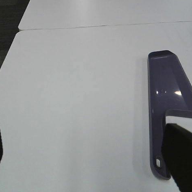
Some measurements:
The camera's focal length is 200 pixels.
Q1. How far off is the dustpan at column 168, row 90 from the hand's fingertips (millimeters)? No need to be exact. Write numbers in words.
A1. four hundred three millimetres

